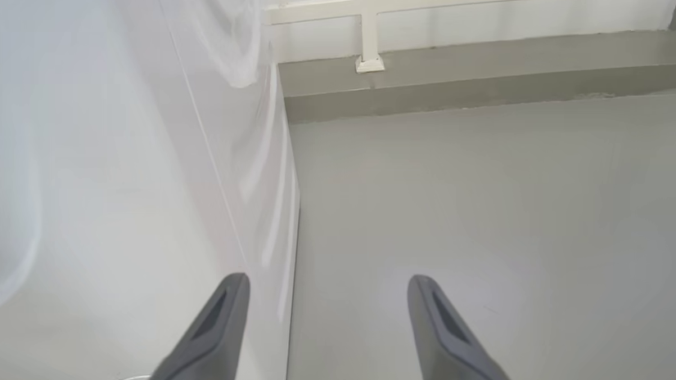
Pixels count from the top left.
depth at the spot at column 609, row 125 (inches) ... 34.5
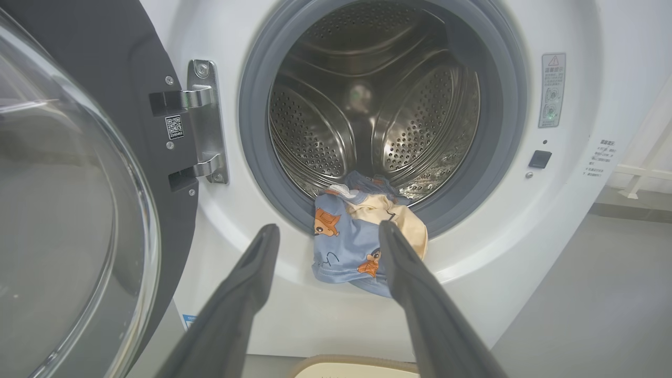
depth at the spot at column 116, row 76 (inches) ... 7.0
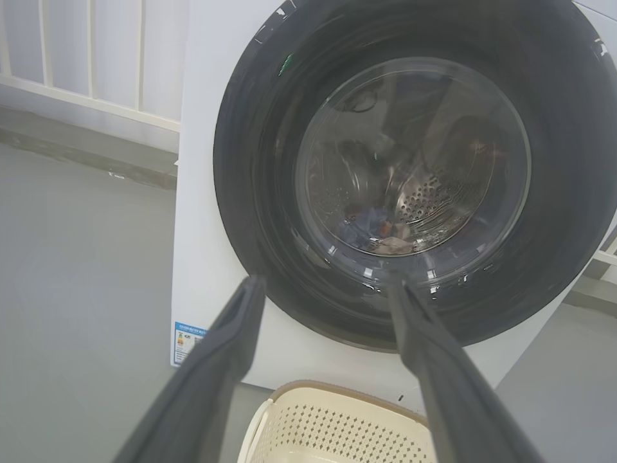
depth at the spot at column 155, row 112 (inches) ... 42.5
